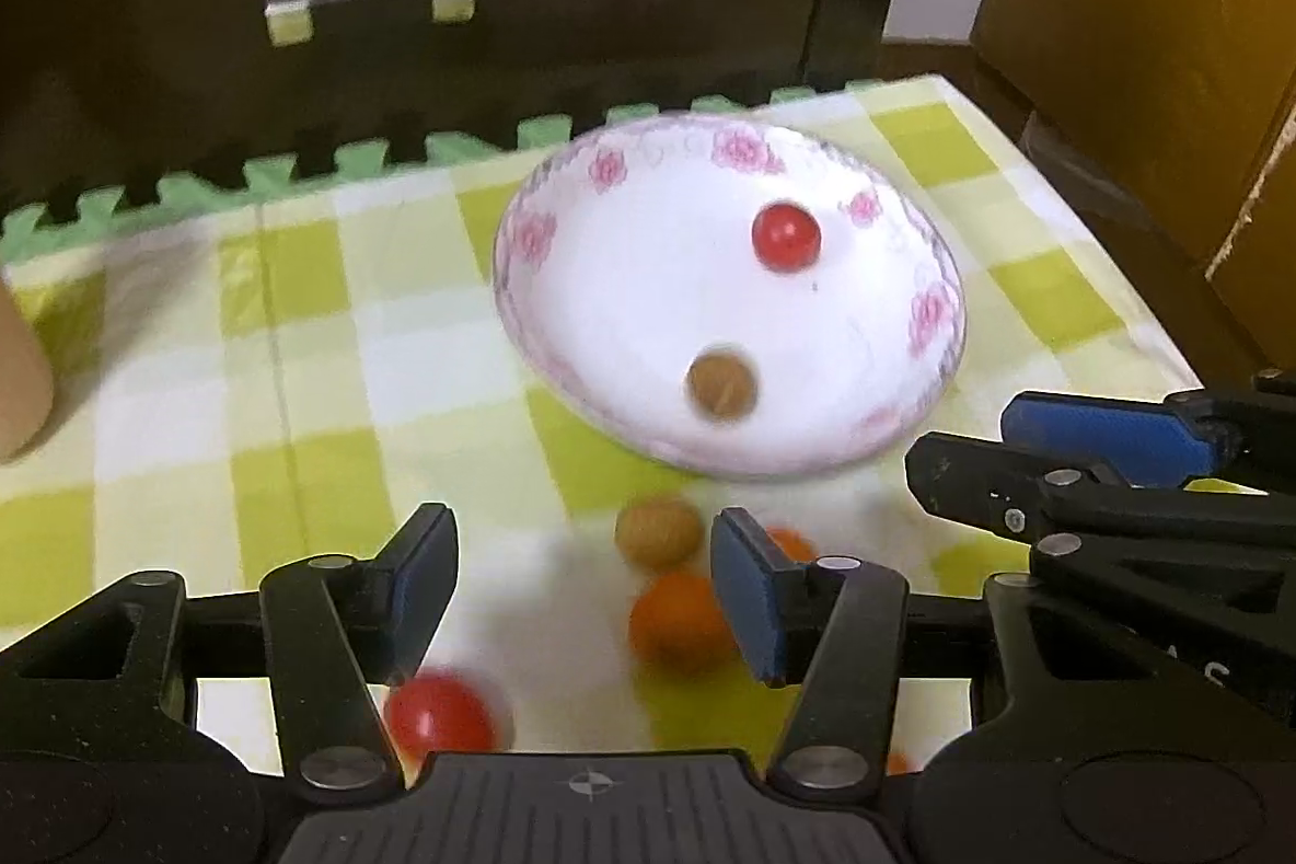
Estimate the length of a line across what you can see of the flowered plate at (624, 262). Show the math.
Real span ≈ 18.2 cm
Edge pixels: (503, 220), (953, 370)
Span in the image = √((953 - 503)² + (370 - 220)²) = 474 px
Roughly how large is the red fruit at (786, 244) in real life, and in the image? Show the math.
Real span ≈ 2.9 cm
Edge pixels: (786, 203), (786, 272)
Span in the image = 272 - 203 = 69 px
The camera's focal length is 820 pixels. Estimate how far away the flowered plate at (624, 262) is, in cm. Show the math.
Depth = focal length · real span / span in the image = 820 · 18.2 / 474 = 31.5 cm
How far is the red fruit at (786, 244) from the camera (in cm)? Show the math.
Depth = focal length · real span / span in the image = 820 · 2.9 / 69 = 34.5 cm
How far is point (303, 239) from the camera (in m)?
0.351
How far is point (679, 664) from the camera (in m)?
0.229
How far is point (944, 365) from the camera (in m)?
0.284
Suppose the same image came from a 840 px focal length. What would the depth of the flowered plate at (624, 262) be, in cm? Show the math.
Depth = focal length · real span / span in the image = 840 · 18.2 / 474 = 32.3 cm
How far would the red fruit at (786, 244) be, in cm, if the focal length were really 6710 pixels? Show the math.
Depth = focal length · real span / span in the image = 6710 · 2.9 / 69 = 282.0 cm
